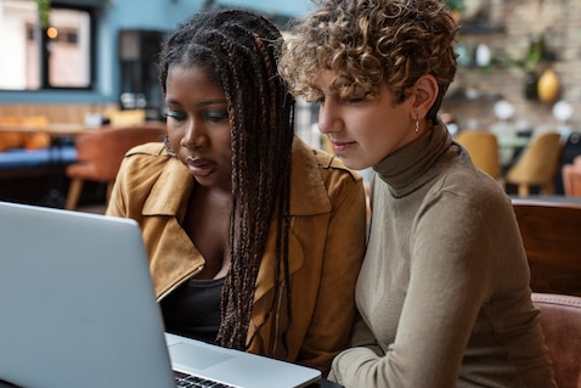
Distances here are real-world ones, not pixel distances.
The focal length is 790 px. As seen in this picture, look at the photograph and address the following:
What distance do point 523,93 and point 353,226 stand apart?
915 cm

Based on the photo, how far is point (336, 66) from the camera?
101 centimetres

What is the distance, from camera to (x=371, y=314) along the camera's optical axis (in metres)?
1.10

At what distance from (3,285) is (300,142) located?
676 millimetres

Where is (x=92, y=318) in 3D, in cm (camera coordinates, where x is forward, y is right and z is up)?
(84, -21, -13)

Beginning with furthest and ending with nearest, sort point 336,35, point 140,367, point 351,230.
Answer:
point 351,230, point 336,35, point 140,367

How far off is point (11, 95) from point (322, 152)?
26.7 ft

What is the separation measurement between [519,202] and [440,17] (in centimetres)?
108

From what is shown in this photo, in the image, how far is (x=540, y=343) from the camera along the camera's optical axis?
41.3 inches

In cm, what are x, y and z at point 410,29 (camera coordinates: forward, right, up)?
(101, 15, 21)

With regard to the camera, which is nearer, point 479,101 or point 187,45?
point 187,45

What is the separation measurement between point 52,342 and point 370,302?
1.44ft

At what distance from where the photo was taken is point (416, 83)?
40.5 inches

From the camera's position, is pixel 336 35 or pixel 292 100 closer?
pixel 336 35

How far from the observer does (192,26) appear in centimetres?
145

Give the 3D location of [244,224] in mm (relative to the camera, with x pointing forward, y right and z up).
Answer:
(1355, -78, -52)

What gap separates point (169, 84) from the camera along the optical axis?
53.7 inches

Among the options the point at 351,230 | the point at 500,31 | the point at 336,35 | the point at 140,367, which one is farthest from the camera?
the point at 500,31

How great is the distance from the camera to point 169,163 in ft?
5.05

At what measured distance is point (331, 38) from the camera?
1.03 metres

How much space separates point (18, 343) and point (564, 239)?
4.61ft

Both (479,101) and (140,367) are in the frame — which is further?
(479,101)

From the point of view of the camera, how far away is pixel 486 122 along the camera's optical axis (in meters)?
10.3
